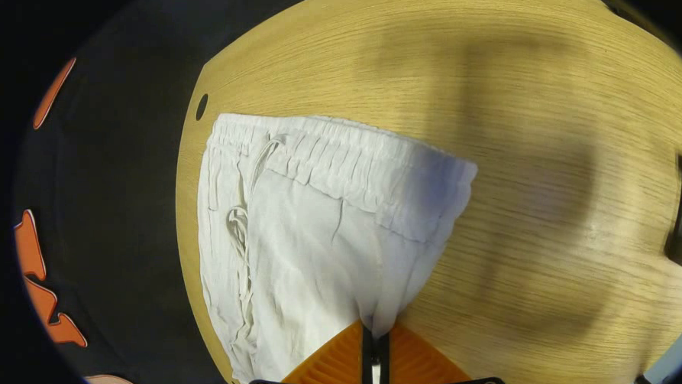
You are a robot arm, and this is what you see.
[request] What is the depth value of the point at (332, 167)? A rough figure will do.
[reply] about 14 centimeters
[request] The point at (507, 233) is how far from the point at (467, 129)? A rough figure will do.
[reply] about 6 centimeters
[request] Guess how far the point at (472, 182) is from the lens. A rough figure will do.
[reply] about 10 centimeters
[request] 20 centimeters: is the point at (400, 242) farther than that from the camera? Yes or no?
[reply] no
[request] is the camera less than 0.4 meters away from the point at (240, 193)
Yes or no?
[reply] yes
